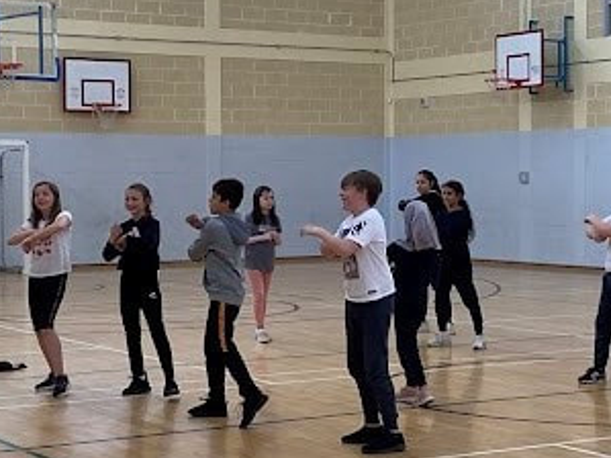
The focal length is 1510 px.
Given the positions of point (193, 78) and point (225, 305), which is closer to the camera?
point (225, 305)

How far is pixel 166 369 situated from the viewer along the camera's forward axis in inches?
433

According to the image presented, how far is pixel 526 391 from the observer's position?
11140 millimetres

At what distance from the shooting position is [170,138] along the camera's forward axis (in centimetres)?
2880

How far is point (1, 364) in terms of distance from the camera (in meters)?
12.8

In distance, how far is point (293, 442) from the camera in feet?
29.6

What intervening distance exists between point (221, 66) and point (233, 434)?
20.4 meters

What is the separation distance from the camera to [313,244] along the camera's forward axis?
31058 millimetres

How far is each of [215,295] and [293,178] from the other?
66.8 ft

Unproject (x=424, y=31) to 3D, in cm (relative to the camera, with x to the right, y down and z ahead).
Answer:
(237, -395, 3007)

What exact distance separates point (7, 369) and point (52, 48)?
14756 mm

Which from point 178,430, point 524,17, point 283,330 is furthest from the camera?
point 524,17

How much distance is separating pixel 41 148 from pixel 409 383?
59.8 feet

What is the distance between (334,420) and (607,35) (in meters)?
17.4

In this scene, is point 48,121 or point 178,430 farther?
point 48,121

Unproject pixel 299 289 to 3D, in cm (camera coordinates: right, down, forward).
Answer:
(-9, 90, 2262)

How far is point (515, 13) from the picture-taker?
2763 cm

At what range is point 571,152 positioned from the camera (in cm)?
2678

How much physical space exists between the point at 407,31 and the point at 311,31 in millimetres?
2015

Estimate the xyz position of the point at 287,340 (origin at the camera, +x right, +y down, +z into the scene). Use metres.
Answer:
(-0.18, 1.11, 15.14)

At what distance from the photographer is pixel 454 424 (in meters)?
9.66

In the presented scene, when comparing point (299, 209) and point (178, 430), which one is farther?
point (299, 209)

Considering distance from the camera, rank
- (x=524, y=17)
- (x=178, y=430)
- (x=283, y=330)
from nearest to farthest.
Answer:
1. (x=178, y=430)
2. (x=283, y=330)
3. (x=524, y=17)
